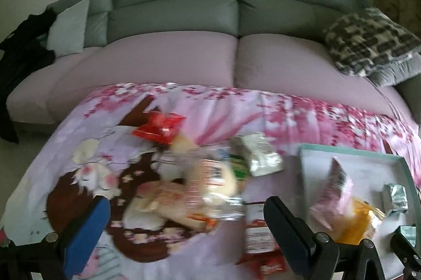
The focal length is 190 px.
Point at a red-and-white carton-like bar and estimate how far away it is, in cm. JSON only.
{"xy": [257, 235], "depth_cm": 19.2}
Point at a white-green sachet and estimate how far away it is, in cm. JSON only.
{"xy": [260, 155], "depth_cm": 26.2}
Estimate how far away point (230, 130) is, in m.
0.338
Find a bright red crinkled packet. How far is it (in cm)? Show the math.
Position in the image: (160, 126)
Edges: (153, 142), (163, 113)
Apparent size = sqrt((163 - 153)^2 + (142 - 113)^2) = 31 px
Physical size ≈ 5.0 cm
Depth = focal length * physical size / apparent size = 190 * 5.0 / 31 = 30.6 cm
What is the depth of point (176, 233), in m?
0.229
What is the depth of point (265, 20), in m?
0.729
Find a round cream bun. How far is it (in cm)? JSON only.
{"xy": [214, 182], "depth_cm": 20.5}
